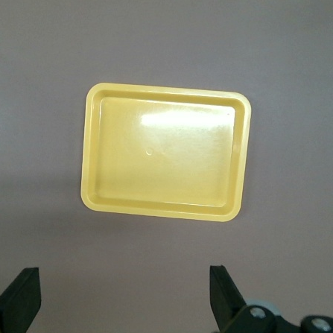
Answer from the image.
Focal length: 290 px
- If I'm looking through this camera, how far away is pixel [41, 325]?
- 64.0 cm
- How far does pixel [240, 322] sit from the yellow tray at [164, 155]?
- 51.9 cm
- what is distance between pixel [41, 325] and pixel [220, 230]
- 46.2 cm
- I'd like the distance from the camera to pixel [154, 186].
- 62.0 cm
